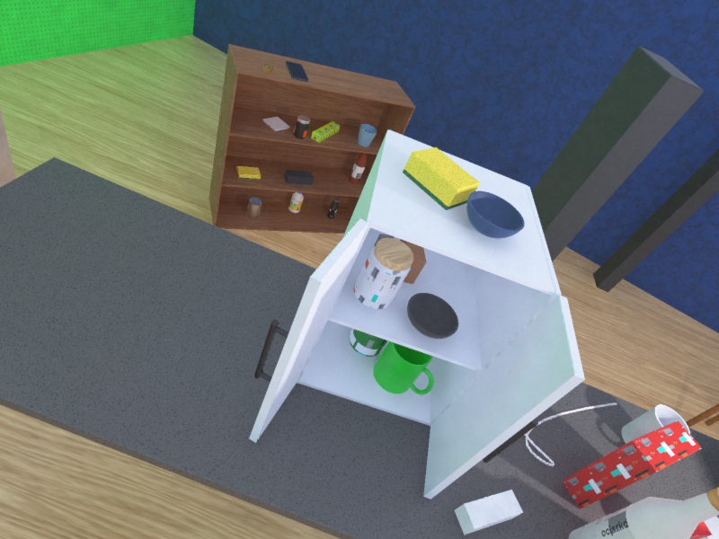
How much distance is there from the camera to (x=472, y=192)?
0.670 m

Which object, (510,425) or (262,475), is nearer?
(510,425)

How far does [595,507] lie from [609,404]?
0.303m

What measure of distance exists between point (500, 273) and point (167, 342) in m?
0.620

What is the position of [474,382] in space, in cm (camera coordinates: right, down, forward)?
(20.4, 20.1, 77.7)

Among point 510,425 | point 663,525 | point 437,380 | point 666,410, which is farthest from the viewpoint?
point 666,410

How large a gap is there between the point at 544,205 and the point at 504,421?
1.666 m

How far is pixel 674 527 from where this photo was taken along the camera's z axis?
66.4cm

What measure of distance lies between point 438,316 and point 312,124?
5.454 feet

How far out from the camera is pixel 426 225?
24.82 inches

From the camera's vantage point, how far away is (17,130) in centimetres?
226.8

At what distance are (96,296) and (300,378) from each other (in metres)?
0.429

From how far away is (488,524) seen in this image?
75.6 centimetres

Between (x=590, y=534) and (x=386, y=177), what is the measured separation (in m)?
0.727

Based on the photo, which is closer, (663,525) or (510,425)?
(510,425)

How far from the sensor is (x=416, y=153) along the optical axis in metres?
0.691

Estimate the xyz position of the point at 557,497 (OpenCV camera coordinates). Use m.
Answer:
(0.401, 0.461, 0.882)

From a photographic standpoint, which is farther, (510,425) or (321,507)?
(321,507)

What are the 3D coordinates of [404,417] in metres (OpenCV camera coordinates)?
(0.093, 0.302, 0.891)

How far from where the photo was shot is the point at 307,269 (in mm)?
1095

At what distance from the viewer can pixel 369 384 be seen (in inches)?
35.80

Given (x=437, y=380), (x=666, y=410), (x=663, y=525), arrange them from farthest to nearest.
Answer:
(x=666, y=410) → (x=437, y=380) → (x=663, y=525)

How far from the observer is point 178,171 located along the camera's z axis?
247.3 centimetres
